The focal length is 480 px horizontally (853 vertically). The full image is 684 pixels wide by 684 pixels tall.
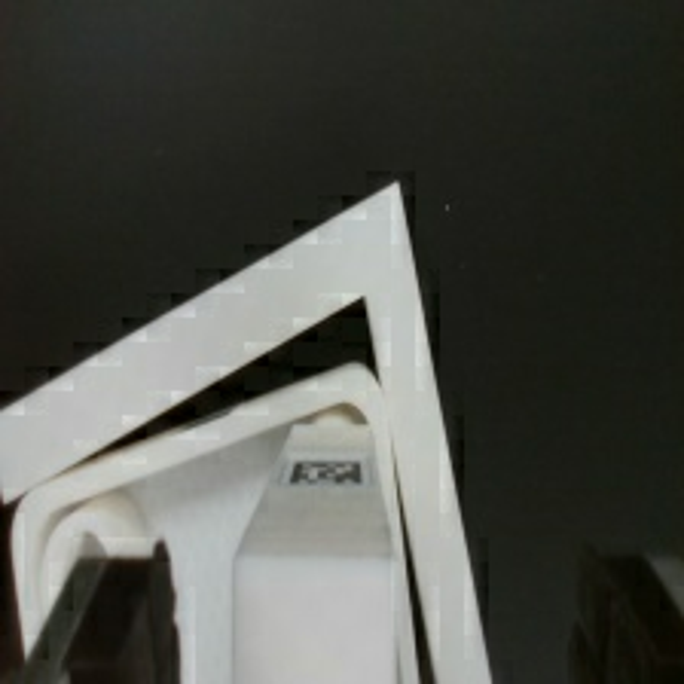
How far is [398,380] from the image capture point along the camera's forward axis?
0.187m

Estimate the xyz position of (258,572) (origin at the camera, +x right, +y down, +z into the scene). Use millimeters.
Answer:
(-16, 24, 88)

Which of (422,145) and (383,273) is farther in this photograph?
(422,145)

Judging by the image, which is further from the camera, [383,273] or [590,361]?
[590,361]

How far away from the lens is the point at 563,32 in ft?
0.699

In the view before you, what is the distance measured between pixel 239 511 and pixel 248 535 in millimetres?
123

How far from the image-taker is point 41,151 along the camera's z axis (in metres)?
0.217

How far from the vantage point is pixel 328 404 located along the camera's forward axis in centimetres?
19.1

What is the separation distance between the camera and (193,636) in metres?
0.216

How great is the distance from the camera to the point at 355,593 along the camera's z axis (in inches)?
3.44

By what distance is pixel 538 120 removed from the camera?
214 mm

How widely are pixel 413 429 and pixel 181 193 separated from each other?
118mm

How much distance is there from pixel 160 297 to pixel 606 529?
8.16 inches

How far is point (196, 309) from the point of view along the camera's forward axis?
188mm

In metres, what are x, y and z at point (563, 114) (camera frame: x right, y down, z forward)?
(0.095, -0.055, 0.213)

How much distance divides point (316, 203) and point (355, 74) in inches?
1.44

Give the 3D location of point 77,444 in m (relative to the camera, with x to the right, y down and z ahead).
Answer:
(-0.105, 0.024, 0.189)

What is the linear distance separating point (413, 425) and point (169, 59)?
0.461 ft

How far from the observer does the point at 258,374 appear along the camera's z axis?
0.701 feet

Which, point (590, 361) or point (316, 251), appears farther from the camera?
point (590, 361)

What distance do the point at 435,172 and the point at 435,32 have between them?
0.035 metres
